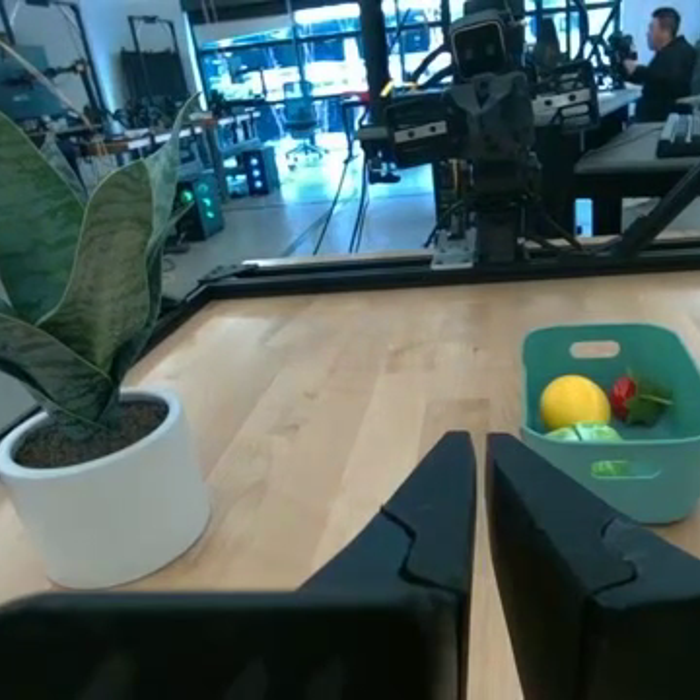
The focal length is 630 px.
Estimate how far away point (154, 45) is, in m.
4.558
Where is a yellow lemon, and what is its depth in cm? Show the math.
Location: (572, 397)
Opposite edges: (541, 405), (606, 396)
Size in pixels = sqrt((606 - 541)^2 + (405 - 396)^2) = 66 px
Actual size: about 4.2 cm
Distance = focal length * actual size / size in pixels = 630 * 4.2 / 66 = 40.1 cm
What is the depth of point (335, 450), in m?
0.440
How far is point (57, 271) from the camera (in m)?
0.296
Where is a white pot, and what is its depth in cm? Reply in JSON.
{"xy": [115, 512], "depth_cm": 33.0}
